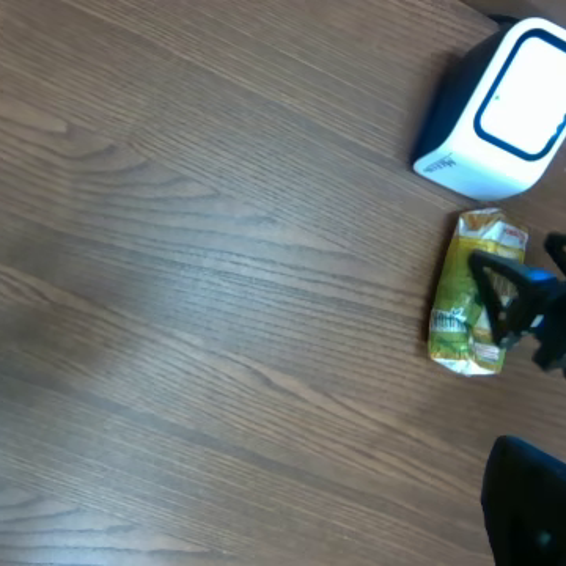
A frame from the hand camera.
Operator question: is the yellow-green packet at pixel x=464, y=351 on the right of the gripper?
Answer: yes
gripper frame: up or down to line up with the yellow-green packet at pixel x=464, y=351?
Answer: down
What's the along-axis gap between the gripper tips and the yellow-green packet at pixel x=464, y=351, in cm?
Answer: 29.5
